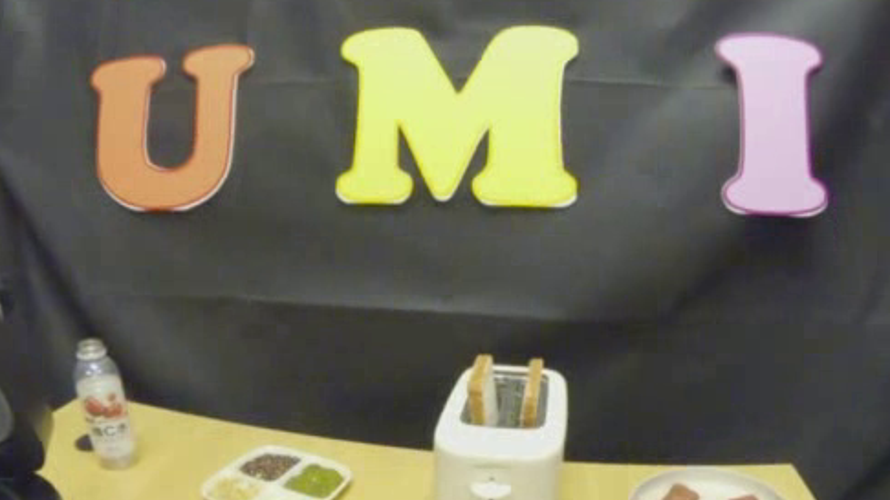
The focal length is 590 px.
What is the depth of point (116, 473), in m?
0.672
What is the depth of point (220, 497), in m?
0.631
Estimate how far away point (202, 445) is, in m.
0.776
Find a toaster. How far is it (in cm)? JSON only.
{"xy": [497, 456], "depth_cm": 51.8}
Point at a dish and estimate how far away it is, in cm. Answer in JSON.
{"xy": [716, 484], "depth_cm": 66.4}
